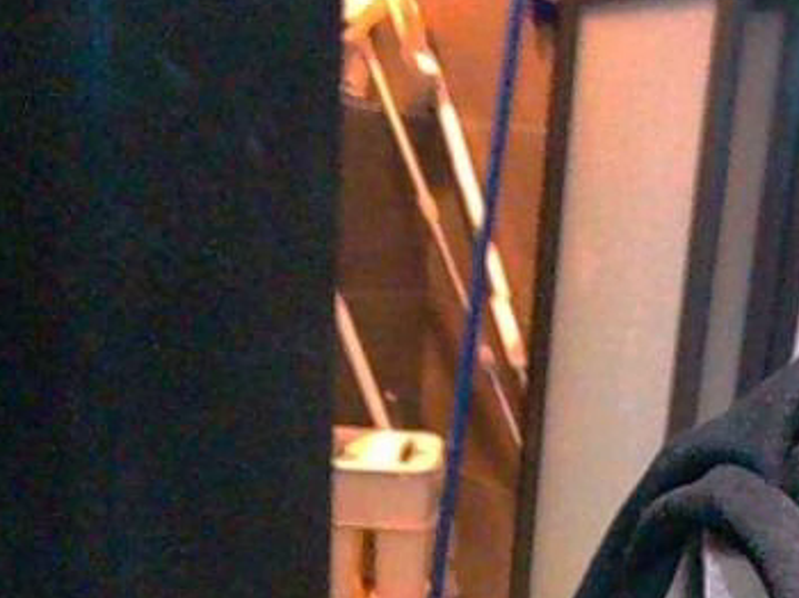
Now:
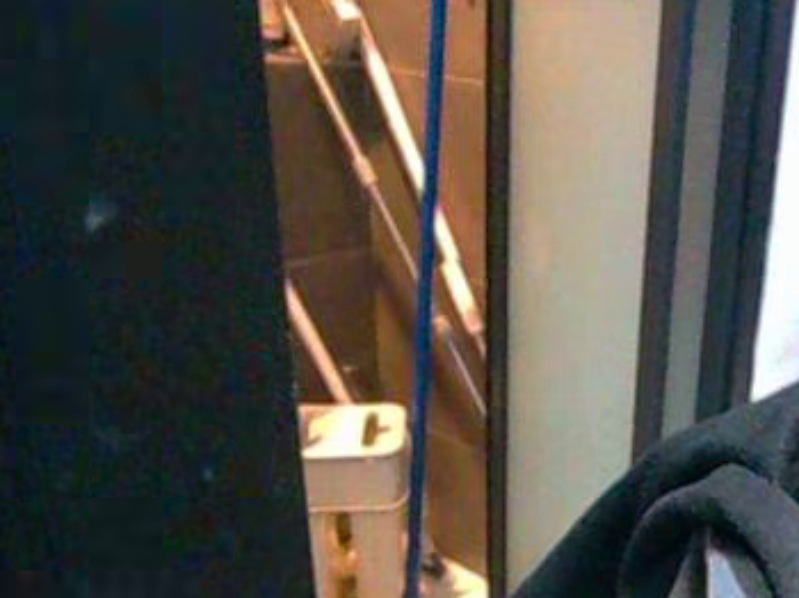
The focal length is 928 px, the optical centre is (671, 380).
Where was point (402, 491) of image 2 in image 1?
[431, 513]
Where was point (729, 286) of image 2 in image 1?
[767, 301]
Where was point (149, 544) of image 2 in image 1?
[184, 168]
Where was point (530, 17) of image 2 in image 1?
[592, 48]
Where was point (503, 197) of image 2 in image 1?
[555, 218]
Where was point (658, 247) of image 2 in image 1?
[699, 246]
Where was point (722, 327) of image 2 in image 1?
[759, 342]
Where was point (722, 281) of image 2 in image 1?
[761, 296]
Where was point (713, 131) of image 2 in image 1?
[758, 148]
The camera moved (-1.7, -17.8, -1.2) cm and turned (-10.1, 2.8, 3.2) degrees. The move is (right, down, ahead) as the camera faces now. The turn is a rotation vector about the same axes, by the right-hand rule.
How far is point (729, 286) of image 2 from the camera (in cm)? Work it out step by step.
In image 1: (767, 301)
Lens distortion: small
With the camera's turn undone = (767, 301) rotated by (10.1, -2.8, -3.2) degrees = (714, 128)
Parallax in y = 128 - 286 = -158 px
Pixels from centre = 128 - 380 = -252 px
Depth = (focal length * move down - pixels from centre * move ahead) / parallax = (928 * (-17.8) - (-252) * (-1.2)) / (-158) = (-16518.4 - 302.4) / (-158) = -16820.8 / (-158) = 106.5 cm
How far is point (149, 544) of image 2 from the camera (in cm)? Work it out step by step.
In image 1: (184, 168)
Lens distortion: small
With the camera's turn undone = (184, 168) rotated by (10.1, -2.8, -3.2) degrees = (77, 10)
Parallax in y = 10 - 544 = -534 px
Pixels from centre = 10 - 380 = -370 px
Depth = (focal length * move down - pixels from centre * move ahead) / parallax = (928 * (-17.8) - (-370) * (-1.2)) / (-534) = (-16518.4 - 444) / (-534) = -16962.4 / (-534) = 31.8 cm
